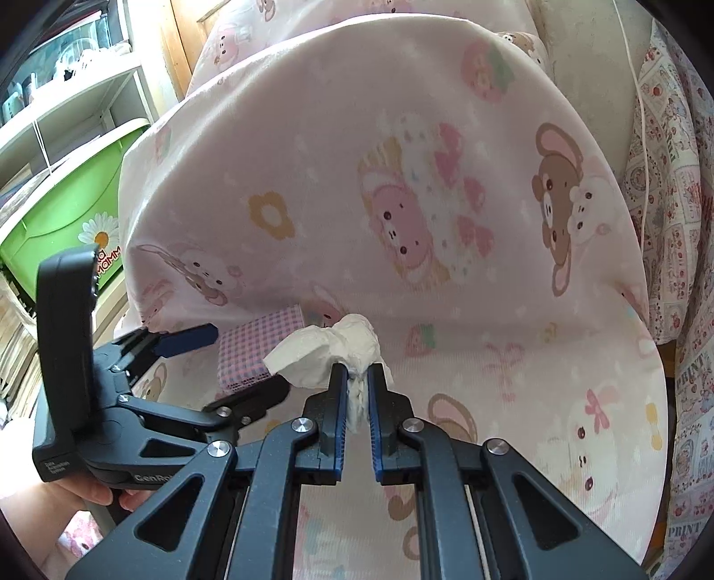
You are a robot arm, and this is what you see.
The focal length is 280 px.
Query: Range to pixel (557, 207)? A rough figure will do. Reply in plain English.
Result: The distance between the lens and pixel (557, 207) is 0.12 meters.
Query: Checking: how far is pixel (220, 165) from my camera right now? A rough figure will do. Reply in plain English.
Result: Measured from the camera, pixel (220, 165) is 0.12 meters away.
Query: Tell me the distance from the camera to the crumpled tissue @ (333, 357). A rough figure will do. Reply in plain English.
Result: The distance between the lens and the crumpled tissue @ (333, 357) is 0.12 meters.
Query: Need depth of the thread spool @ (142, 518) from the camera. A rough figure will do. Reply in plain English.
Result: I can't answer that: there isn't a thread spool in the photo.
